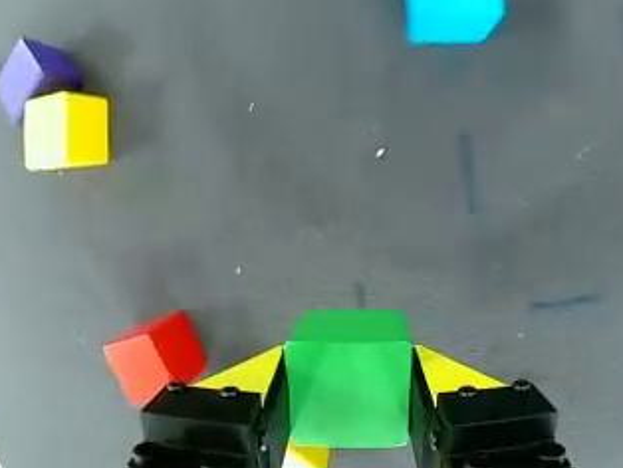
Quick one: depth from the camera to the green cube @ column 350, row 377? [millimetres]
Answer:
About 96 millimetres.
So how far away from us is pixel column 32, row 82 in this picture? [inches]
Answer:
About 5.9 inches.
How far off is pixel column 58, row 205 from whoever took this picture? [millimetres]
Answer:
About 192 millimetres.
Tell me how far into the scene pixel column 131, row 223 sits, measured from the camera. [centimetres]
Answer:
About 18.3 centimetres.
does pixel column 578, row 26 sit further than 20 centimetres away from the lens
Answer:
No.
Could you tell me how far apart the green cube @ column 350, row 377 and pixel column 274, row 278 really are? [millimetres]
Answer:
About 82 millimetres.
